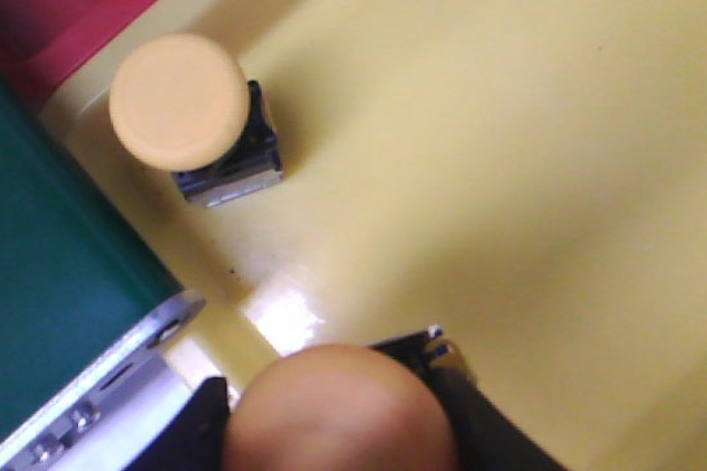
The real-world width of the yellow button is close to thirty-eight millimetres.
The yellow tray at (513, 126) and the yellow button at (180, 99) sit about one hundred thirty-four millimetres from each other.
